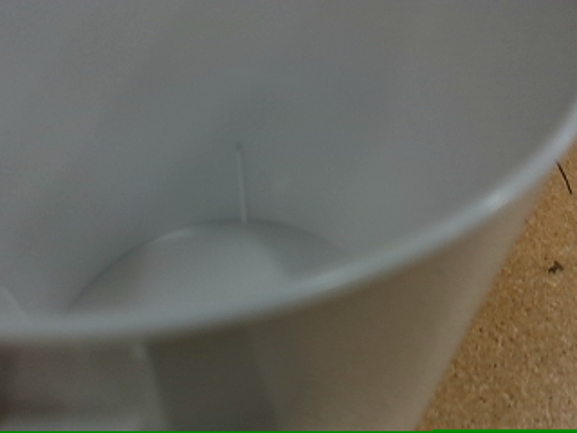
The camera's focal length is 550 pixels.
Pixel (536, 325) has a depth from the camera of 22.7 cm.
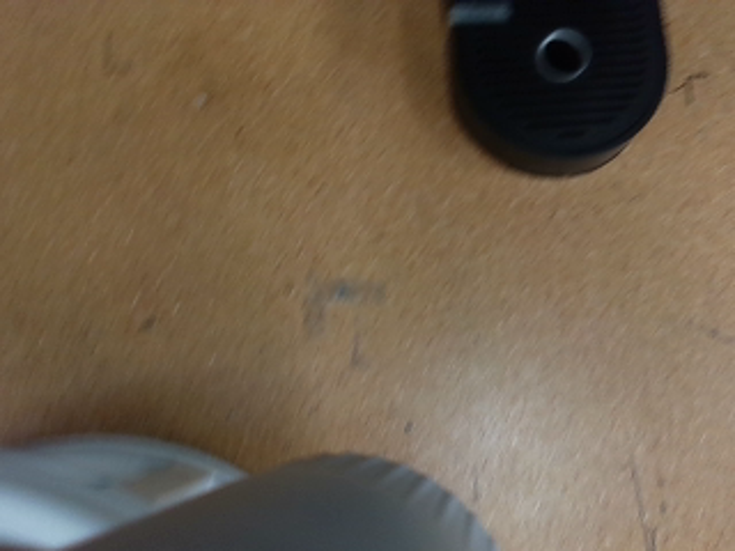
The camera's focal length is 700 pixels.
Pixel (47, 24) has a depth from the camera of 41.0 cm.
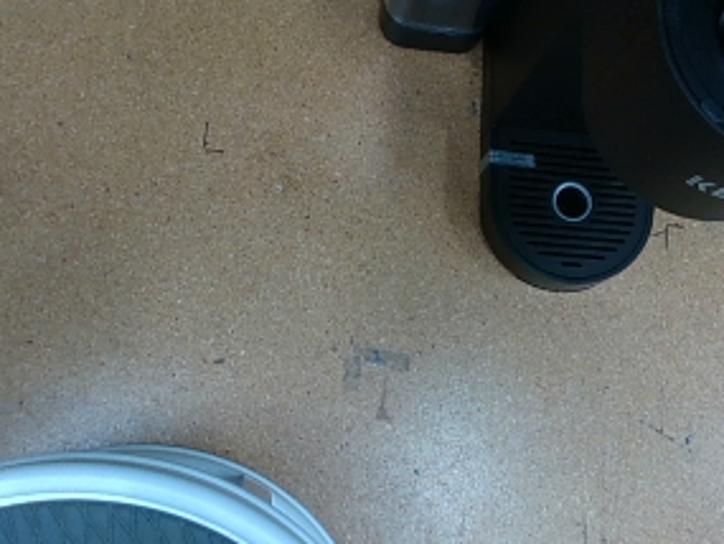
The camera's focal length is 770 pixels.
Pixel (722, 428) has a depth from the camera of 54.6 cm.
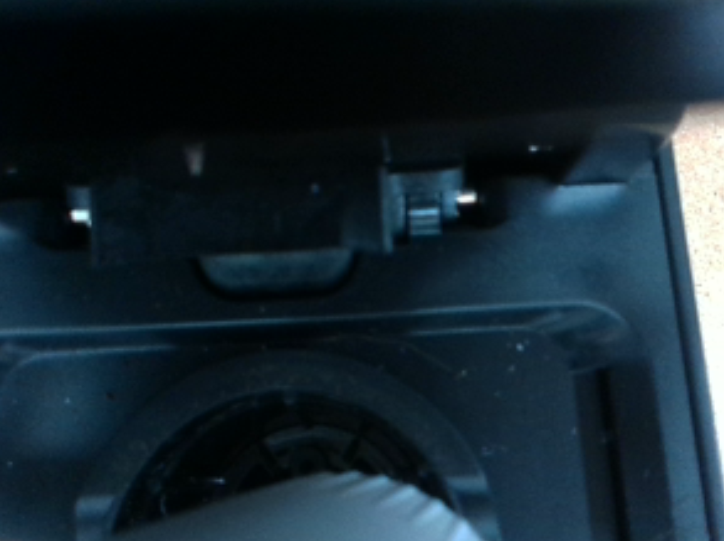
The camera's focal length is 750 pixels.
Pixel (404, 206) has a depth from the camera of 10.7 cm.
